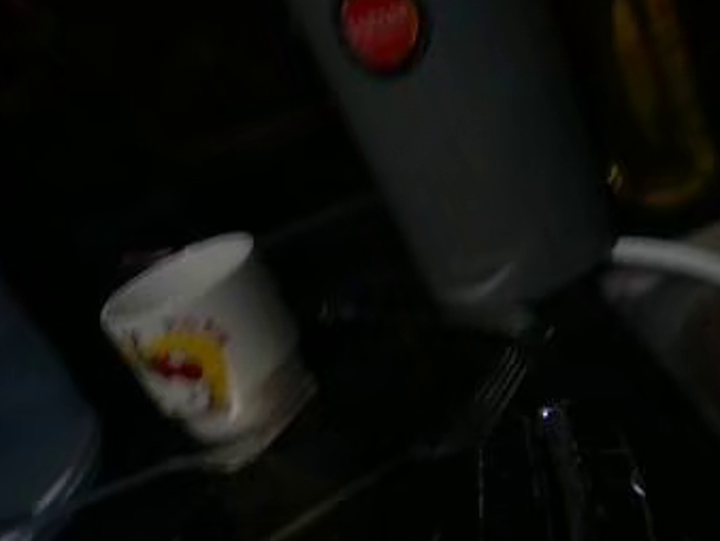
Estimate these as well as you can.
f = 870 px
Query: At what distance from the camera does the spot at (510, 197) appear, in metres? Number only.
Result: 0.426
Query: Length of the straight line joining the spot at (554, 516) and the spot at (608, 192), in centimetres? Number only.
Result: 41.6
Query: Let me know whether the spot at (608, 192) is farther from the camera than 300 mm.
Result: Yes
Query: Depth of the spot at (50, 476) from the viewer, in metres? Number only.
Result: 0.460
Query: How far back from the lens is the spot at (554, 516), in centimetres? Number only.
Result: 7.7
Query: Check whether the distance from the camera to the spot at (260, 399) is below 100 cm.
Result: Yes
